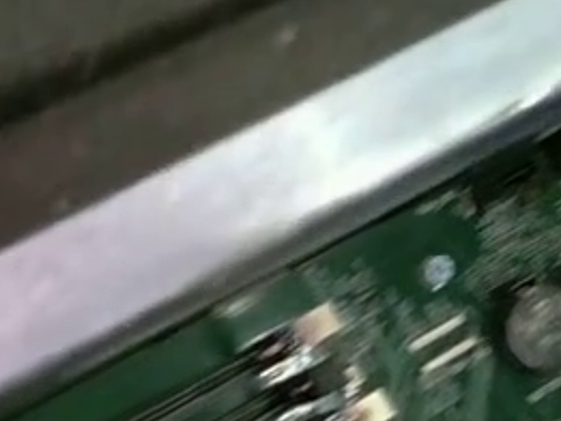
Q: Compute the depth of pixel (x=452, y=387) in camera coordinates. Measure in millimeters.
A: 203
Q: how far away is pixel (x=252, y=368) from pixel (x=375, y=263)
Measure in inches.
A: 1.6
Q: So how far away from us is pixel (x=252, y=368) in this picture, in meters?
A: 0.186
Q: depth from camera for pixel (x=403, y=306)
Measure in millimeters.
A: 206
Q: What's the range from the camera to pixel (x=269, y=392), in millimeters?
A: 185
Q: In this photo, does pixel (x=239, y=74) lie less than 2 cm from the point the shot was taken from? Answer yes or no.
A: No.
